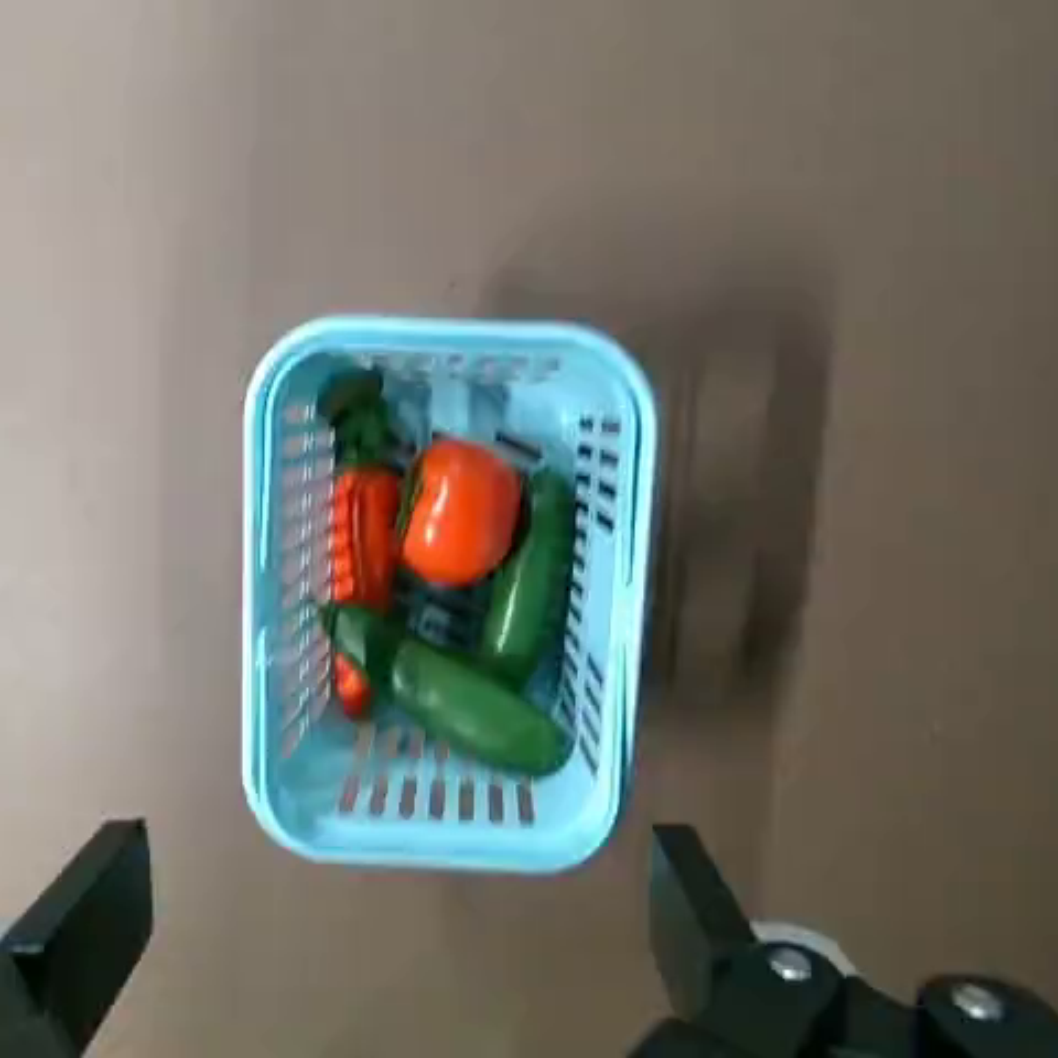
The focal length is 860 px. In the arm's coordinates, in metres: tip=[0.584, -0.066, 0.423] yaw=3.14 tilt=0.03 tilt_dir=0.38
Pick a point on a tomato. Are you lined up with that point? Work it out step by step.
Tomato: pixel (461, 519)
Going straight down, the gripper lands at: (455, 552)
Error right in the picture ≈ 0.003 m
Error up in the picture ≈ 0.019 m
Picture right, in the arm's axes = (cos(yaw), sin(yaw)) = (cos(3.14), sin(3.14)) = (-1.000, 0.002)
Picture up, in the arm's axes = (-sin(yaw), cos(yaw)) = (-0.002, -1.000)
Move = error right · picture right + error up · picture up = 0.003 · (-1.000, 0.002) + 0.019 · (-0.002, -1.000) = (-0.003, -0.019) m
New position = tip + move = (0.584, -0.066) + (-0.003, -0.019) = (0.581, -0.085) m
Distance to move = √((-0.003)² + (-0.019)²) = 0.019 m
Lined up (within 0.02 m)? 0.019 < 0.02, so yes
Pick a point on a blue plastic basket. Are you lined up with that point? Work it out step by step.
Blue plastic basket: pixel (344, 792)
Going straight down, the gripper lands at: (455, 552)
Error right in the picture ≈ -0.064 m
Error up in the picture ≈ -0.133 m
Picture right, in the arm's axes = (cos(yaw), sin(yaw)) = (cos(3.14), sin(3.14)) = (-1.000, 0.002)
Picture up, in the arm's axes = (-sin(yaw), cos(yaw)) = (-0.002, -1.000)
Move = error right · picture right + error up · picture up = -0.064 · (-1.000, 0.002) + (-0.133) · (-0.002, -1.000) = (0.064, 0.133) m
New position = tip + move = (0.584, -0.066) + (0.064, 0.133) = (0.648, 0.067) m
Distance to move = √(0.064² + 0.133²) = 0.148 m
Lined up (within 0.02 m)? 0.148 ≥ 0.02, so no
